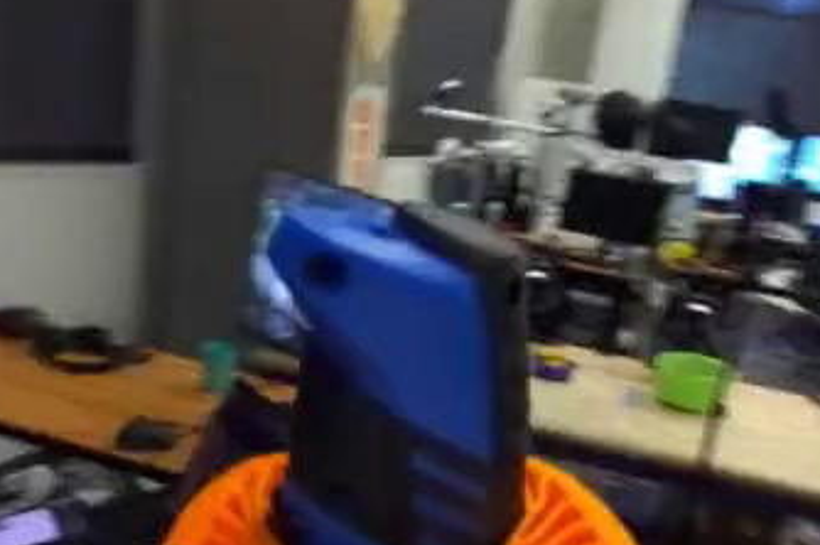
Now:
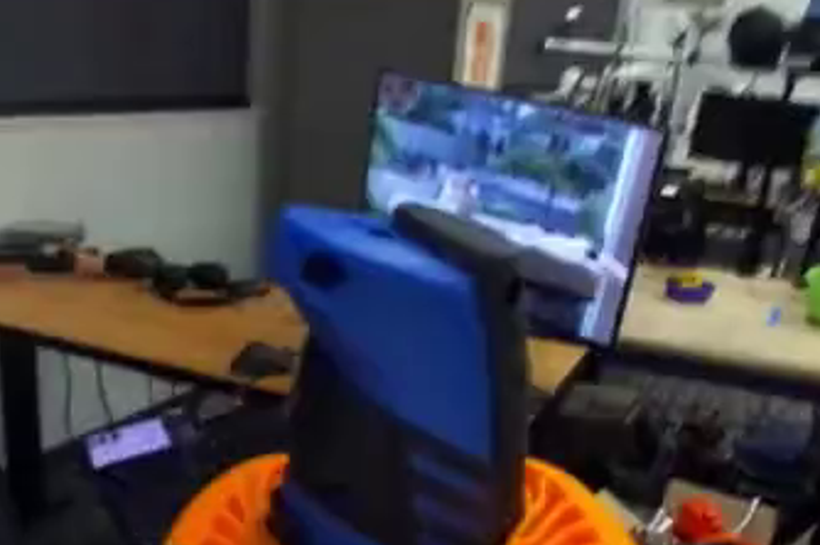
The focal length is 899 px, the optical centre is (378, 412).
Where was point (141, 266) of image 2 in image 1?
[22, 325]
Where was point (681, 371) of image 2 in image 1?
[545, 450]
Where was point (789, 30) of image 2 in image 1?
[650, 113]
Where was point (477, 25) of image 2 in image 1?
[360, 103]
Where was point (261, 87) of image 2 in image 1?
[147, 142]
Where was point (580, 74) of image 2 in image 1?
[456, 144]
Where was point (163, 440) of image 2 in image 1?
[49, 532]
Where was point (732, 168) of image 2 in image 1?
[594, 240]
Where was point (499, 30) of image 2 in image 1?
[381, 107]
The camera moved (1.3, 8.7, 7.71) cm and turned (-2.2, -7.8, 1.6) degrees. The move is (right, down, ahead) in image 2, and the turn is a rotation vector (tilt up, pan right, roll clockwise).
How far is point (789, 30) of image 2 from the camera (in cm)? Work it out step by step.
Match in image 1: (650, 113)
Lens distortion: small
With the camera's turn undone = (650, 113) rotated by (2.2, 7.8, -1.6) degrees = (786, 47)
Shift in y = 47 - 30 = 17 px
Pixels from centre = 47 - 412 = -365 px
Depth = (focal length · move down - pixels from centre · move ahead) / shift = (899 · 8.7 - (-365) · 7.71) / 17 = (7821.3 - (-2814.15)) / 17 = 10635.45 / 17 = 625.6 cm
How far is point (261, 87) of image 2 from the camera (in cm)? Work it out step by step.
Match in image 1: (147, 142)
Lens distortion: small
With the camera's turn undone = (147, 142) rotated by (2.2, 7.8, -1.6) degrees = (264, 116)
Shift in y = 116 - 87 = 29 px
Pixels from centre = 116 - 412 = -296 px
Depth = (focal length · move down - pixels from centre · move ahead) / shift = (899 · 8.7 - (-296) · 7.71) / 29 = (7821.3 - (-2282.16)) / 29 = 10103.46 / 29 = 348.4 cm
